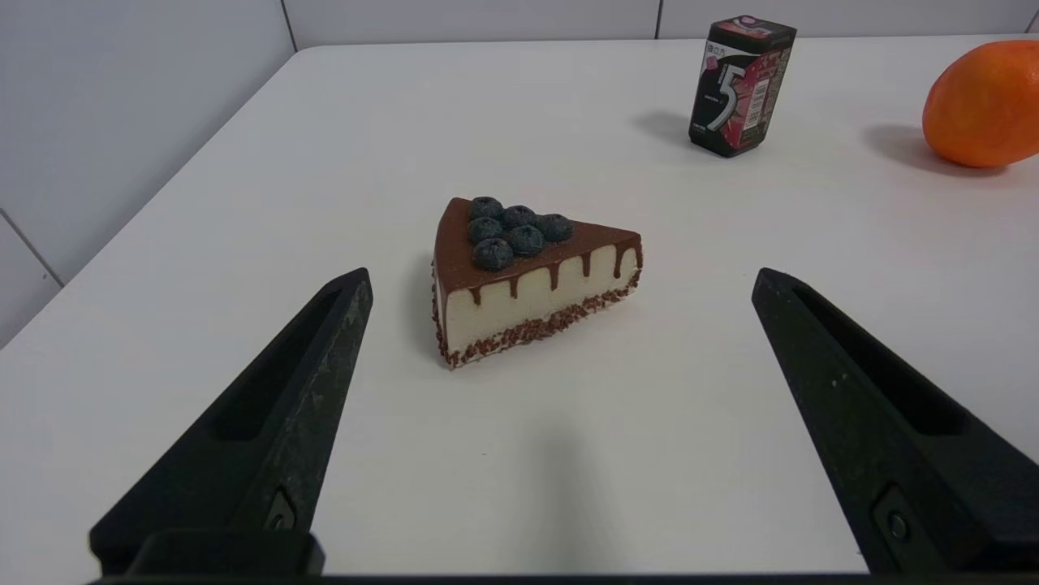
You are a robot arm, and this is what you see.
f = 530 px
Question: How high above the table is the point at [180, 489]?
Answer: It's 118 millimeters up.

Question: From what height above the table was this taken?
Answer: It's 179 millimeters up.

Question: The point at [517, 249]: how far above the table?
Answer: Its height is 42 millimeters.

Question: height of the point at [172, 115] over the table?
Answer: It's 21 millimeters up.

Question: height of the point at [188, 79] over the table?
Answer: Its height is 35 millimeters.

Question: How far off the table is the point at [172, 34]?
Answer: Its height is 66 millimeters.

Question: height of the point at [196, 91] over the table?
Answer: Its height is 24 millimeters.

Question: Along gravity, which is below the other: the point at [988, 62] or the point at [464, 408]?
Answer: The point at [464, 408] is lower.

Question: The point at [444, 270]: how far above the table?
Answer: Its height is 41 millimeters.

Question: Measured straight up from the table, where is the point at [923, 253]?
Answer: It's 0 millimeters up.

